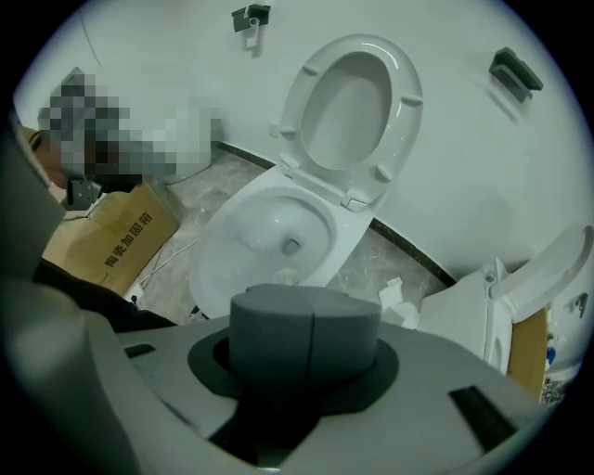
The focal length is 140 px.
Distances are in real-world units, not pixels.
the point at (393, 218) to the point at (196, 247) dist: 927 mm.
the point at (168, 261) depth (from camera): 619 mm.
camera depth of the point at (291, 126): 339 mm.
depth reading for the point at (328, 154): 369 mm.
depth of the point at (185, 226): 740 mm.
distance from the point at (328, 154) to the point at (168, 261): 927 mm.
